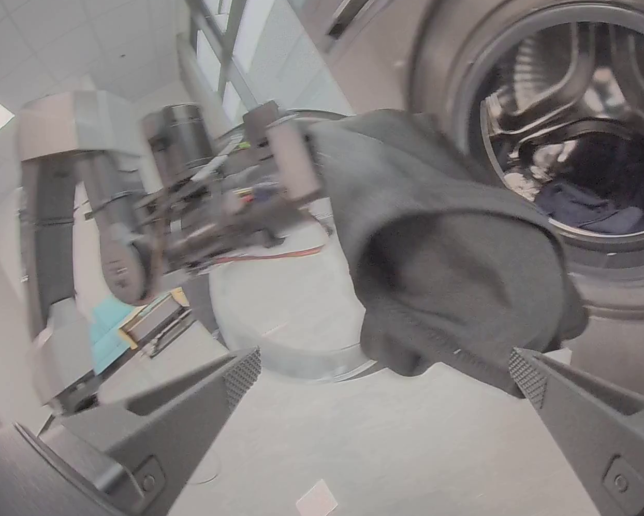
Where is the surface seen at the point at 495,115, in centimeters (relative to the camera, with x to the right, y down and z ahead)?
(37.5, -31.1, 45.7)

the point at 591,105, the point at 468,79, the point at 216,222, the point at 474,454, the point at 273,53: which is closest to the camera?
the point at 216,222

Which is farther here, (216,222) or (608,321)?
(608,321)

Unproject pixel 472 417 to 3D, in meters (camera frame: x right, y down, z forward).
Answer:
(0.302, 0.359, 0.485)

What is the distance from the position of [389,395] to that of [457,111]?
69.6 cm

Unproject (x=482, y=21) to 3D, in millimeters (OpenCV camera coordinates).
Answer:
(142, -221, 160)

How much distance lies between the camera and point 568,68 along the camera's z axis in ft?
0.845

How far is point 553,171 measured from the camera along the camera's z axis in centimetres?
42.7

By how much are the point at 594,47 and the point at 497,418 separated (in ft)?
2.367

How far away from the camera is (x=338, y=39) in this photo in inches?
12.22

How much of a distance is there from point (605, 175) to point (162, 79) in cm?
482.8

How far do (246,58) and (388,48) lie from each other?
2544 mm

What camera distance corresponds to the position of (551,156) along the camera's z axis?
41.2 centimetres

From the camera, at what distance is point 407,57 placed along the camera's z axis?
0.251 meters

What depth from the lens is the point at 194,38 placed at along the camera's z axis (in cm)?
263.5

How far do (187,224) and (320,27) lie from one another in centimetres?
34.3

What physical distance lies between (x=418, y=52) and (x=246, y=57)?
2589mm

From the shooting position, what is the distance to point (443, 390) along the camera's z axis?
58.7cm

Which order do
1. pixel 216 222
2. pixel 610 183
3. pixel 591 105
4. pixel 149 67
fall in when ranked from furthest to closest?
pixel 149 67
pixel 610 183
pixel 591 105
pixel 216 222

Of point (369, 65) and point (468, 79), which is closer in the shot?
point (468, 79)

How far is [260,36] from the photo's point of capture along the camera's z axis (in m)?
1.661

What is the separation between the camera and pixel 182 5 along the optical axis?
82.57 inches

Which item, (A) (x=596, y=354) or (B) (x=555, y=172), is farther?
(B) (x=555, y=172)
